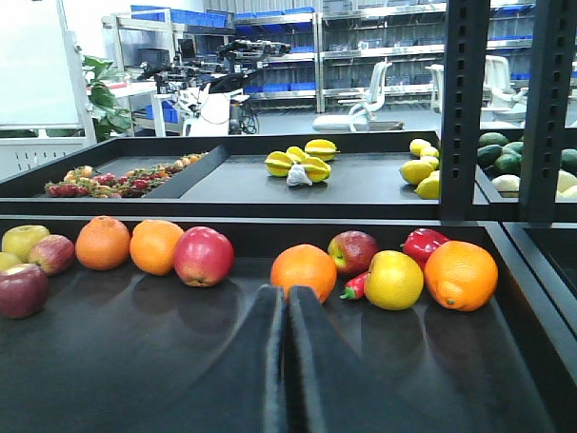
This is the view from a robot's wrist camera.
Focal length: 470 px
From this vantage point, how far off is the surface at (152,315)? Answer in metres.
0.691 metres
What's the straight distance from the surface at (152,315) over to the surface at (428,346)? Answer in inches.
15.1 inches
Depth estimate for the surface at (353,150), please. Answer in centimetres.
156.8 centimetres
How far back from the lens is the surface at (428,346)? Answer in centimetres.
58.6 centimetres
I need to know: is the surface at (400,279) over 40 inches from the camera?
nope
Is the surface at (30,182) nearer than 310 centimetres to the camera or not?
yep
